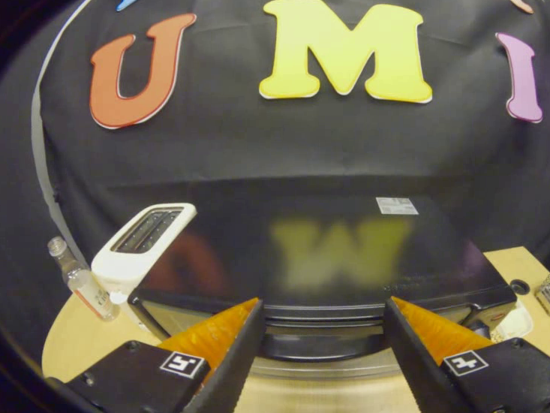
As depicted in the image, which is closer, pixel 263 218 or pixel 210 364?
pixel 210 364

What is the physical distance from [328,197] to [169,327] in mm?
263

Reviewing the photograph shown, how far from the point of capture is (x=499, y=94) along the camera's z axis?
1.018ft

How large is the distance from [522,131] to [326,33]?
0.56 meters

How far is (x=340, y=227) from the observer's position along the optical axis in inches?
9.48

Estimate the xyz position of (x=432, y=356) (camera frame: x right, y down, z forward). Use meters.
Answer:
(0.058, 0.070, 0.062)

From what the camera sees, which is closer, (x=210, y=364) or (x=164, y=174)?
(x=210, y=364)

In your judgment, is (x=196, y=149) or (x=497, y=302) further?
(x=196, y=149)

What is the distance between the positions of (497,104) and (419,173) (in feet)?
0.99

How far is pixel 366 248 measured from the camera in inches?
7.99

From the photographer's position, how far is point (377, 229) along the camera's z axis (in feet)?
0.75

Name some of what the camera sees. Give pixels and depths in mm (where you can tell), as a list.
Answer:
- toaster oven [319, 266]: 188 mm
- handle bar [319, 347]

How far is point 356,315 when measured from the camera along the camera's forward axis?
0.14m

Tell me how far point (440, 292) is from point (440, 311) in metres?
0.02

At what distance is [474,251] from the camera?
6.56 inches

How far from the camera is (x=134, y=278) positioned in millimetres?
243

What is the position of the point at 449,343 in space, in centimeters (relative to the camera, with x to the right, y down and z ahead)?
(7.1, 7.0, 6.6)

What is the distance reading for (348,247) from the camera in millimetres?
208
